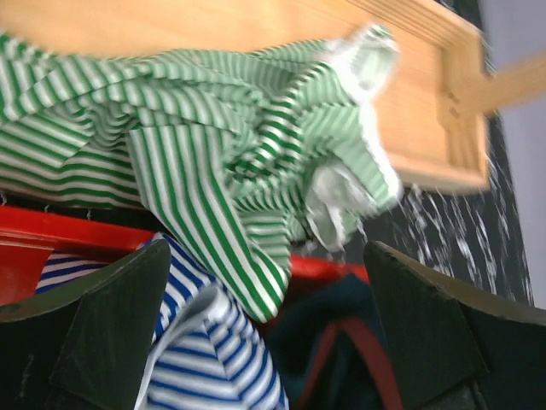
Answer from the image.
Input: To land on the red tray at (31, 234), should the blue-and-white striped garment at (209, 360) move up or down on screen?
Output: up
Input: Does a forward move of 0.9 centimetres leave the gripper's fingertips short of the red tray at (31, 234)? (Y/N)
Output: Y
Input: If the navy garment at (344, 386) were picked up and set down at the blue-and-white striped garment at (209, 360), which way would it have moved across the image: left or right?
Output: left
Input: Which sideways direction, as seen in the image, moves the gripper toward the red tray at (31, 234)?
Output: left
